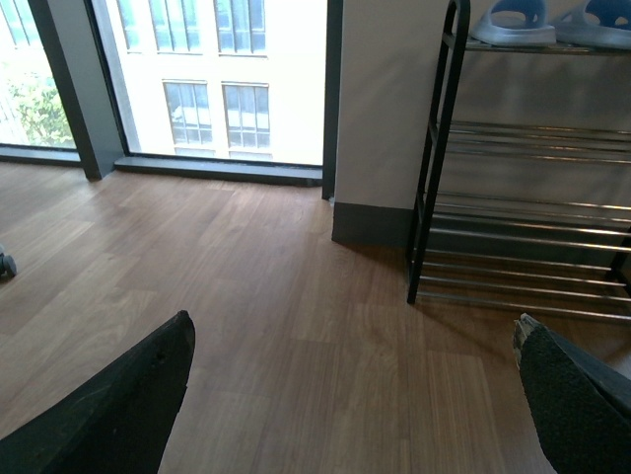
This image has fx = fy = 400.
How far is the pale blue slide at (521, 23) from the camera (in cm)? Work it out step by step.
Physical size ≈ 10.8 cm
Opposite edges: (477, 23), (546, 23)
Apparent size = 546 - 477 = 69 px
Distance from the camera = focal length × physical size / apparent size = 400 × 10.8 / 69 = 62.6 cm
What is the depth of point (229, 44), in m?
1.445
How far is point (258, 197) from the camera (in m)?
1.349
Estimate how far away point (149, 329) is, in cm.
78.7
